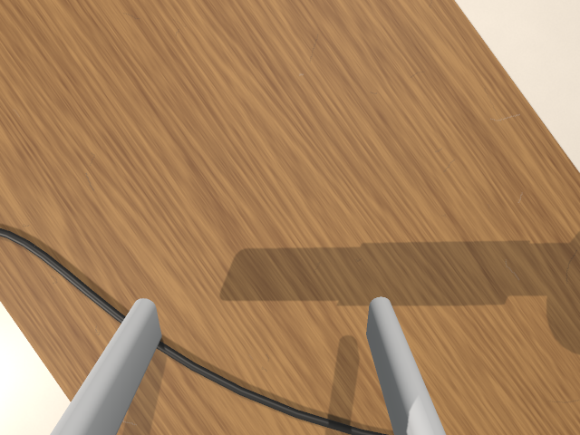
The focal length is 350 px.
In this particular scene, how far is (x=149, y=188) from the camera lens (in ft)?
0.500

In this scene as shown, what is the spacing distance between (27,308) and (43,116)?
0.084 metres

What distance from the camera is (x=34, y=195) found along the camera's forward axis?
15.1cm

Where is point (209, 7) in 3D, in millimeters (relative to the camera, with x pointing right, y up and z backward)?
(-36, 95, -156)

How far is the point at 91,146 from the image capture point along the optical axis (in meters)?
0.153

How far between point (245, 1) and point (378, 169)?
97 mm

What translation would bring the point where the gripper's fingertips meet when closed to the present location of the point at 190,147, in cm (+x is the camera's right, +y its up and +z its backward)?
(-3.4, 6.8, -2.8)

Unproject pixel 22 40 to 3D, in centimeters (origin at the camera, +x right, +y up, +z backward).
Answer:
(-11.9, 7.8, -15.3)

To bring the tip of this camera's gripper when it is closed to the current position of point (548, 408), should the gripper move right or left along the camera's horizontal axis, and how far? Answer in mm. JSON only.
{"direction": "right", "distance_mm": 125}

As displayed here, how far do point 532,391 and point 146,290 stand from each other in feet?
0.579

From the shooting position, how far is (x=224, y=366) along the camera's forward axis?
0.151 m

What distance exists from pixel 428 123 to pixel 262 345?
124mm

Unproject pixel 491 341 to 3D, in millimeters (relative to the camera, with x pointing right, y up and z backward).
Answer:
(90, -55, -154)

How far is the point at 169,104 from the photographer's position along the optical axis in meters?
0.154

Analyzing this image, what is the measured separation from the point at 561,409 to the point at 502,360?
0.112 feet

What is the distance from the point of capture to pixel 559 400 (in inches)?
6.07

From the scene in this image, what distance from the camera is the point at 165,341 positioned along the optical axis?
0.494 ft

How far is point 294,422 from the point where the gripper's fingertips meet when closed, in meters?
0.060

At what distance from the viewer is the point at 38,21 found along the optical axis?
154 mm

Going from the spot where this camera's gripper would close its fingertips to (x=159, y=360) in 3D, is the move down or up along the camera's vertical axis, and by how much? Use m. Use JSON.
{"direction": "down", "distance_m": 0.025}

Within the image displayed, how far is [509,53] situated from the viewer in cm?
15.9

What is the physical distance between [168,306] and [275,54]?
122mm
